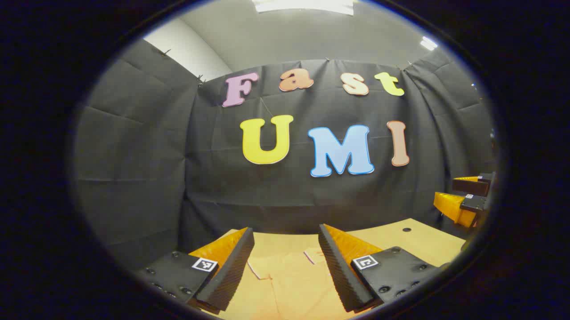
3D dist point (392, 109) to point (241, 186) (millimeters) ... 1317
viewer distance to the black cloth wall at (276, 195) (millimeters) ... 859
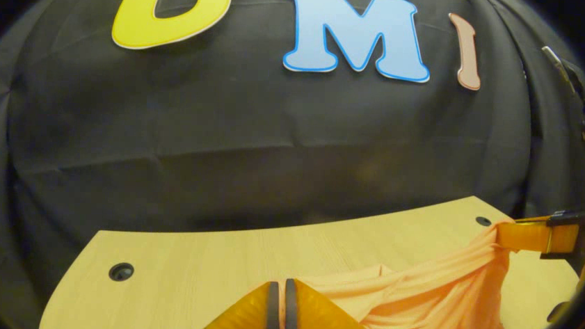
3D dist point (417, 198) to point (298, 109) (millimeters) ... 429
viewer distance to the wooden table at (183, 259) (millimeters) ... 347
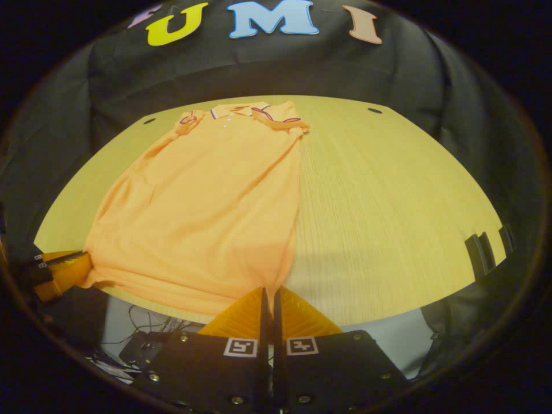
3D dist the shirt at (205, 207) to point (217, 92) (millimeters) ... 685
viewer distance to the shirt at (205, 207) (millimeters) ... 203
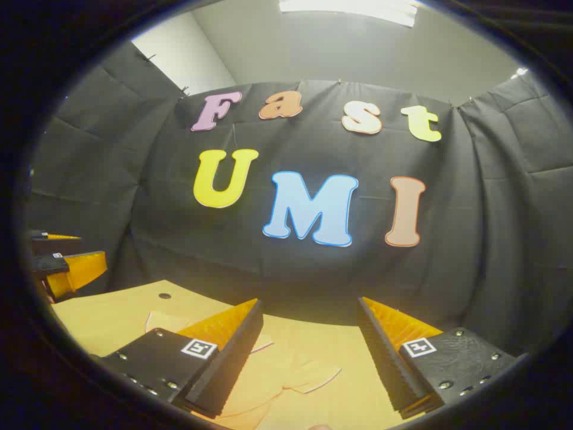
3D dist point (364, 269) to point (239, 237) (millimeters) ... 502
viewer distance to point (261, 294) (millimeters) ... 686
